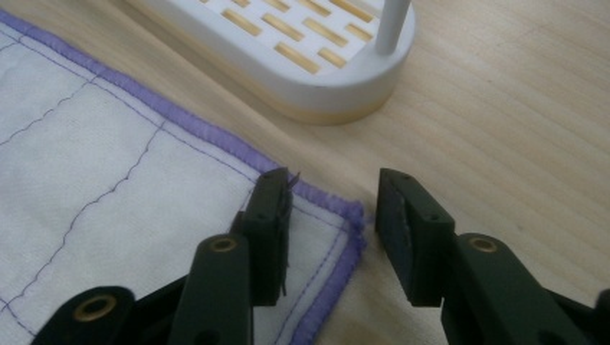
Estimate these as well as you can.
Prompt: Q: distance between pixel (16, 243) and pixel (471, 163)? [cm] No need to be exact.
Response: Approximately 17 cm.

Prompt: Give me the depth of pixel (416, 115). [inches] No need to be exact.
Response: Approximately 5 in.

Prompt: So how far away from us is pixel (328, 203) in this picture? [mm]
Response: Roughly 117 mm.

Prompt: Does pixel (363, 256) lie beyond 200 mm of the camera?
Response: nope

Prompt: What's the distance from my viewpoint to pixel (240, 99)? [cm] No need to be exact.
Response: Looks like 13 cm.

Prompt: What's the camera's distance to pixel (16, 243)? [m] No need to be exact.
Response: The camera is 0.11 m from pixel (16, 243).

